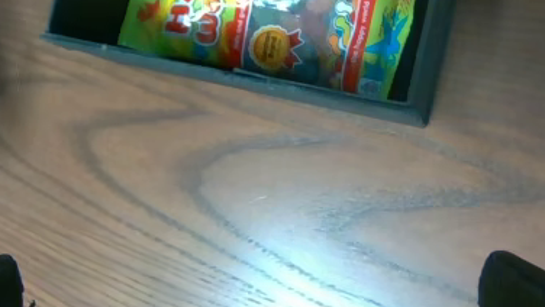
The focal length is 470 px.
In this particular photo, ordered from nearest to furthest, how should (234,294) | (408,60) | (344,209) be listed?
(408,60) < (344,209) < (234,294)

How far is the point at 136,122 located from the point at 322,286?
0.526 feet

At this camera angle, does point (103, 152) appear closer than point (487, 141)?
No

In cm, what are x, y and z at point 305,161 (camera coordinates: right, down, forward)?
(1.9, 0.4, 27.7)

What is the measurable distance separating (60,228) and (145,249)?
76mm

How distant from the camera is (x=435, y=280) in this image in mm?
252

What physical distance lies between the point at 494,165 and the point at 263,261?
0.449ft

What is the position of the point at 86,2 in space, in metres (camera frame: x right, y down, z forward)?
(-0.110, -0.090, 0.266)

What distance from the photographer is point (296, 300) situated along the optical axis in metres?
0.277

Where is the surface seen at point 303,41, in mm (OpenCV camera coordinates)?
(17, -63, 260)

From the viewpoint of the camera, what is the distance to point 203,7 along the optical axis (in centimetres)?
27.7

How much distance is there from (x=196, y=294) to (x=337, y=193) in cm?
11.0

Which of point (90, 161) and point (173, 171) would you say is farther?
point (90, 161)

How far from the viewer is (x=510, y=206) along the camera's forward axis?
241 mm

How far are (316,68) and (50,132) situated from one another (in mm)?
213

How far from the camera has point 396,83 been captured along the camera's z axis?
23.3 centimetres

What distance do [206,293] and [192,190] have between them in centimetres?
6.4

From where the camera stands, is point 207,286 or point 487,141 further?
point 207,286

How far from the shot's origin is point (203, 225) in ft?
0.978

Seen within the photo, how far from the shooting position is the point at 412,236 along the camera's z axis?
10.09 inches

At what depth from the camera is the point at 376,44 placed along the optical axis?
236 mm

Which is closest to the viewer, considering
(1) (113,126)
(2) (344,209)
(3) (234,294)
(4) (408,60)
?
(4) (408,60)

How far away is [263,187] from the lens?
0.285 meters
